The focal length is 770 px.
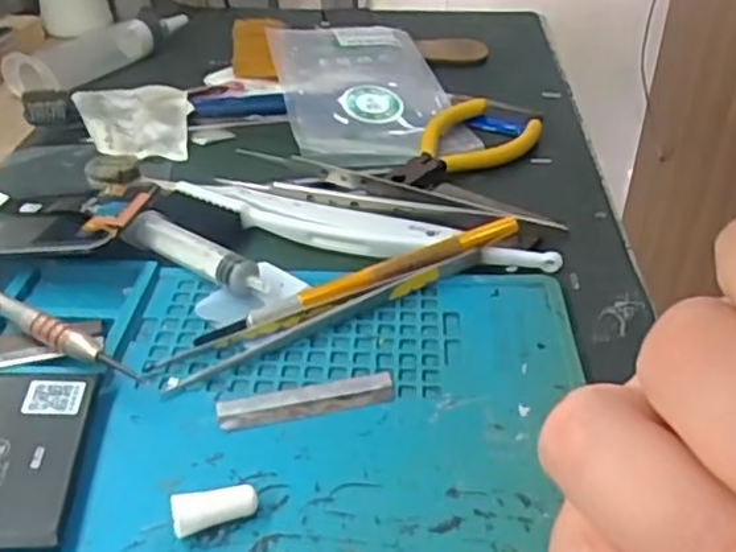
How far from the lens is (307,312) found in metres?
0.28

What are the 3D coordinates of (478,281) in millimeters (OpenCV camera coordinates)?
(43, 2, 301)

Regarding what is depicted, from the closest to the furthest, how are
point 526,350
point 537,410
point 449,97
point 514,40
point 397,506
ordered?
point 397,506 < point 537,410 < point 526,350 < point 449,97 < point 514,40

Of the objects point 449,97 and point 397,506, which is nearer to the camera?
point 397,506

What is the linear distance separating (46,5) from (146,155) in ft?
0.73

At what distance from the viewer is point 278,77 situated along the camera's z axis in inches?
18.28

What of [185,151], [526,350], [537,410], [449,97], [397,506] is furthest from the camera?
[449,97]

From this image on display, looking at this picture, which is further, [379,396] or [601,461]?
[379,396]

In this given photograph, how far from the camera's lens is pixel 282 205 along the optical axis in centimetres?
34.1

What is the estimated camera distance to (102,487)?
222mm

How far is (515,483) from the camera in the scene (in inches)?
8.79

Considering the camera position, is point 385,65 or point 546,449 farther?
point 385,65

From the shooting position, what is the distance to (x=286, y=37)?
19.12 inches

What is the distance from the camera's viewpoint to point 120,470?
22.8 cm

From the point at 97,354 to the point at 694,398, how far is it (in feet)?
0.65

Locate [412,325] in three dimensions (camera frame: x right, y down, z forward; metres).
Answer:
(0.016, 0.018, 0.284)

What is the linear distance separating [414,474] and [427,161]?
0.18 m

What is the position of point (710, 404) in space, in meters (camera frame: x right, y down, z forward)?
(0.046, 0.017, 0.104)

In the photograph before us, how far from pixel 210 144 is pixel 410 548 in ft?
0.88

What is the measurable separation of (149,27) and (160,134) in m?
0.14

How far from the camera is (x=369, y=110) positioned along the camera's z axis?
1.398ft

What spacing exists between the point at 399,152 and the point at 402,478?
20.8 cm

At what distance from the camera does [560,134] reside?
419 mm
